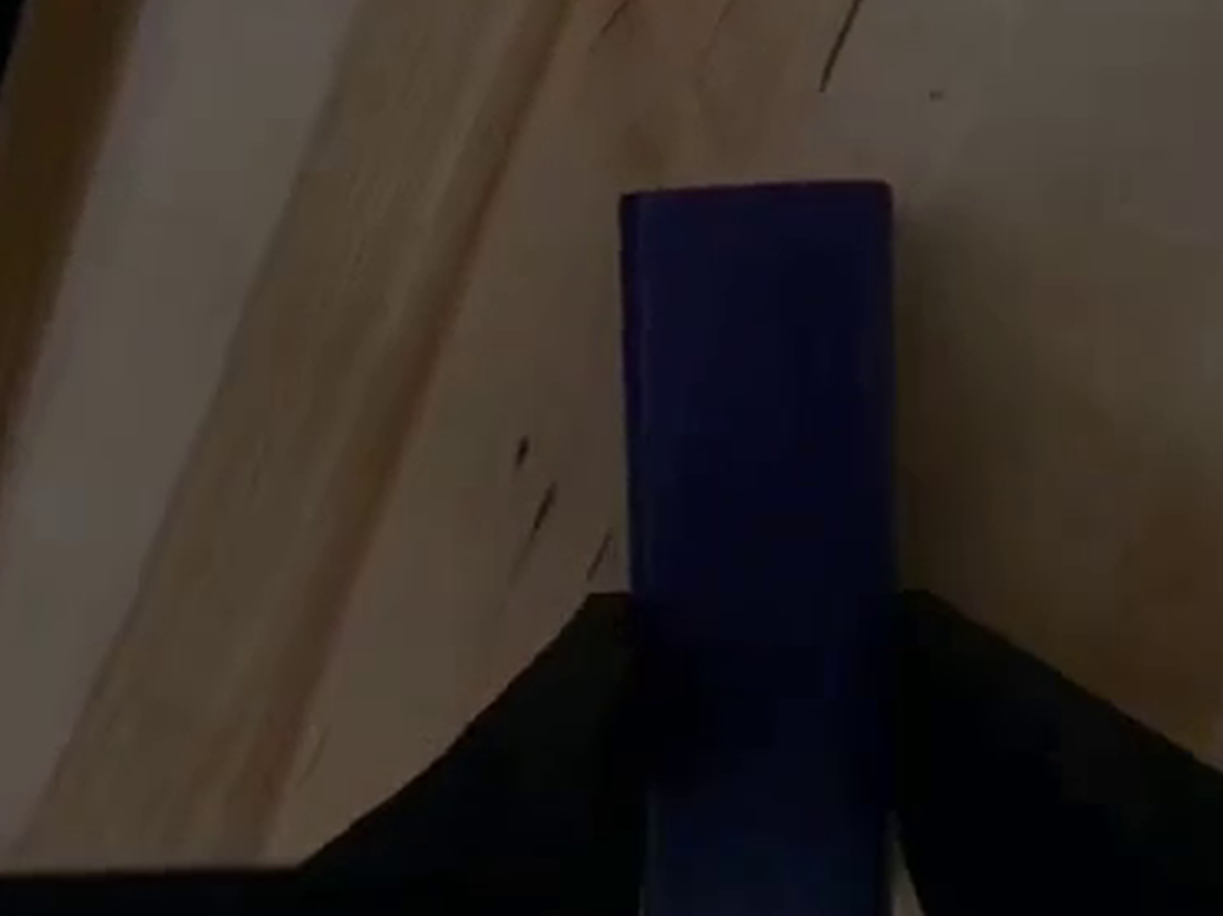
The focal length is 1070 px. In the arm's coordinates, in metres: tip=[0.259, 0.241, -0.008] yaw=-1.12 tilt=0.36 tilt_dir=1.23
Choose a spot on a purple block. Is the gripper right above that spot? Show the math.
Purple block: pixel (756, 518)
Spot straight below the gripper: (771, 644)
Offset right in the picture ≈ 0.001 m
Offset up in the picture ≈ 0.016 m
Picture right, in the arm's axes = (cos(yaw), sin(yaw)) = (cos(-1.12), sin(-1.12)) = (0.436, -0.900)
Picture up, in the arm's axes = (-sin(yaw), cos(yaw)) = (0.900, 0.436)
Move = offset right × picture right + offset up × picture up = 0.001 × (0.436, -0.900) + 0.016 × (0.900, 0.436) = (0.015, 0.006) m
Target = tip + move = (0.259, 0.241) + (0.015, 0.006) = (0.274, 0.247) m
Distance to move = √(0.015² + 0.006²) = 0.016 m
Lined up (within 0.02 m)? 0.016 < 0.02, so yes
